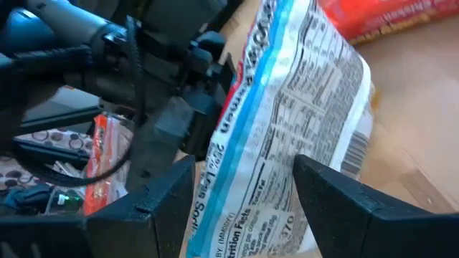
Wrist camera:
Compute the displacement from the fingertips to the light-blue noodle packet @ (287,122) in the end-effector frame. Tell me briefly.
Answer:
0.7in right, 0.8in up and 0.1in forward.
